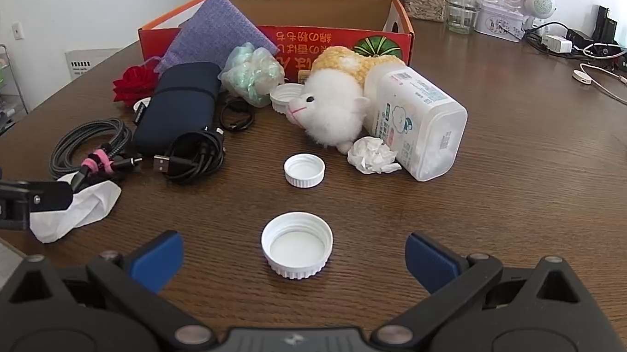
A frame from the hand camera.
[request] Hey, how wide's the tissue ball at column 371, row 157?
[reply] 0.038 meters
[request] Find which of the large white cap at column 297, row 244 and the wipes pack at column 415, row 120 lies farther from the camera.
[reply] The wipes pack
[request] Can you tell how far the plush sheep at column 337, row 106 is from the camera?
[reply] 0.268 meters
